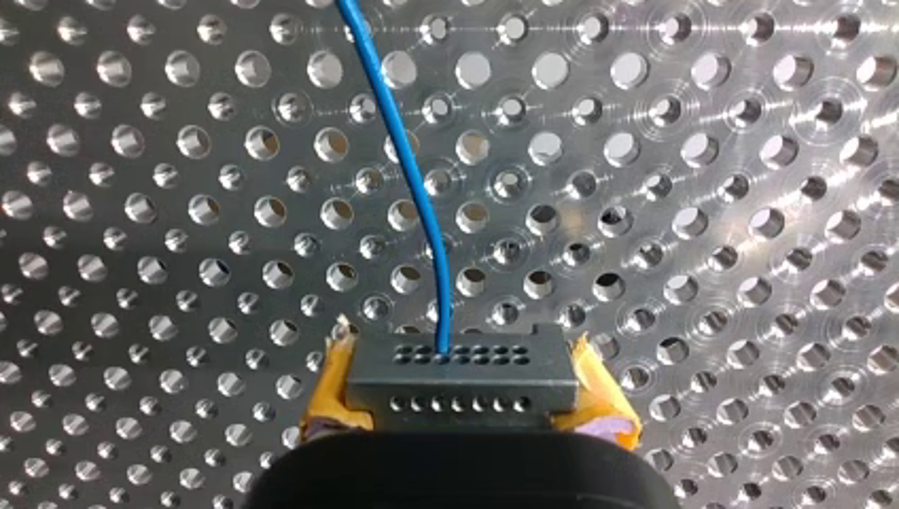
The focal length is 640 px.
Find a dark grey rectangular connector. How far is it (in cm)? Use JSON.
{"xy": [503, 380], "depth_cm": 11.5}
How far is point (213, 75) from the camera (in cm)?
17.6
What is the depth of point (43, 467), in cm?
23.8
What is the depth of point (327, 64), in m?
0.172
